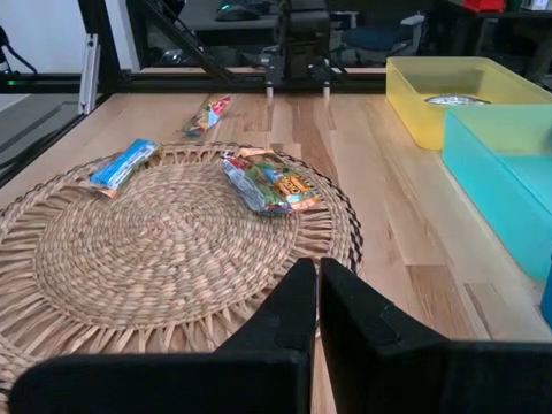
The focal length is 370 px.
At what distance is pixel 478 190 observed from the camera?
1.235ft

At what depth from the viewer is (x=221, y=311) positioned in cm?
28.1

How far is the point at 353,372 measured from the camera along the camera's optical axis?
5.9cm

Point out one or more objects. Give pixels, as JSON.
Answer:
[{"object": "yellow bin", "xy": [475, 98]}]

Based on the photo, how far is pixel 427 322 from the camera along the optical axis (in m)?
0.265

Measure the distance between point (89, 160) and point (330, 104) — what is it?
44.1 centimetres

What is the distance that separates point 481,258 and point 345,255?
0.440 ft

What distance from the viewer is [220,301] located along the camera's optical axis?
0.289 metres

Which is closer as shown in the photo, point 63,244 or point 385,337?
point 385,337

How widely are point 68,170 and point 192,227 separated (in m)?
0.234

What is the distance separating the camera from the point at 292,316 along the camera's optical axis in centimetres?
6.0

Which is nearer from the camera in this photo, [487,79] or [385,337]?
[385,337]

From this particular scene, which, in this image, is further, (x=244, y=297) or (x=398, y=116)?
(x=398, y=116)

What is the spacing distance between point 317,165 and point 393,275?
0.223 m

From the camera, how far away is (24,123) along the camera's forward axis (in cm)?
64.3

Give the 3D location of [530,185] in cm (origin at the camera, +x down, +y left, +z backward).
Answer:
(-2.7, -32.6, -41.2)

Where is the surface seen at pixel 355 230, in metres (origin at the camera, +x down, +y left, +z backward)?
(0.025, -0.086, -0.355)

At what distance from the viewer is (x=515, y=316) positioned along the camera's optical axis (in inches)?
10.34
